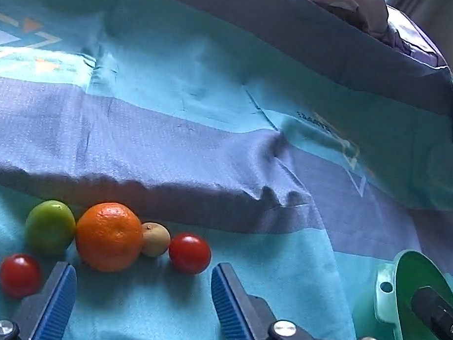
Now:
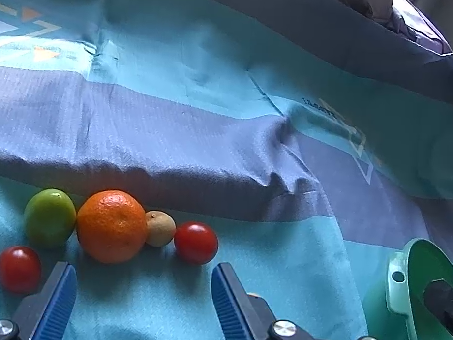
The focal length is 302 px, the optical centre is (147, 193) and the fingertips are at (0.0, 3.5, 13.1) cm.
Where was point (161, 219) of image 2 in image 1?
[156, 230]
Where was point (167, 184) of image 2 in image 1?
[163, 197]
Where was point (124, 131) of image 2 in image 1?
[122, 144]
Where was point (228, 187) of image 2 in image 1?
[221, 200]
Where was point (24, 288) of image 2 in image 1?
[25, 293]
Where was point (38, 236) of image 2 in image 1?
[38, 244]
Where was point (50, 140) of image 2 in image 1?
[51, 153]
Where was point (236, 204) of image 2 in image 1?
[229, 217]
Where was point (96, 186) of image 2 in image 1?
[94, 198]
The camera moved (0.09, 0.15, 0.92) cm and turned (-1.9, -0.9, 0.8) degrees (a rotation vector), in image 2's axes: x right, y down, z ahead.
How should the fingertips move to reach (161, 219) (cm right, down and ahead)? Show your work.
In image 1: (156, 230)
Lens distortion: small
Without the rotation = (156, 230) rotated by (1.9, 0.9, -0.8) degrees = (161, 220)
Disparity in y = 220 - 219 = 1 px, too small to triangulate
Depth by eye ≈ 20.3 cm
Right of the camera = (x - centre x) * depth / focal length = (161 - 147) * 20.3 / 302 = 0.9 cm
Down from the camera = (y - centre y) * depth / focal length = (219 - 193) * 20.3 / 302 = 1.7 cm
From the fingertips = (right, down, depth) - fingertips = (0.9, 1.7, 20.3) - (0.0, 3.5, 13.1) = (0.9, -1.8, 7.2) cm
Is that point where the fingertips would close? no
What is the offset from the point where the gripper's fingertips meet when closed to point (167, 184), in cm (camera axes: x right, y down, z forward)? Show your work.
In image 1: (163, 197)
Lens distortion: small
Without the rotation = (163, 197) rotated by (1.9, 0.9, -0.8) degrees = (168, 187)
Disparity in y = 187 - 184 = 3 px, too small to triangulate
Depth by eye ≈ 22.0 cm
Right of the camera = (x - centre x) * depth / focal length = (167 - 147) * 22.0 / 302 = 1.5 cm
Down from the camera = (y - centre y) * depth / focal length = (184 - 193) * 22.0 / 302 = -0.7 cm
From the fingertips = (right, down, depth) - fingertips = (1.5, -0.7, 22.0) - (0.0, 3.5, 13.1) = (1.5, -4.2, 8.9) cm
Is that point where the fingertips would close? no
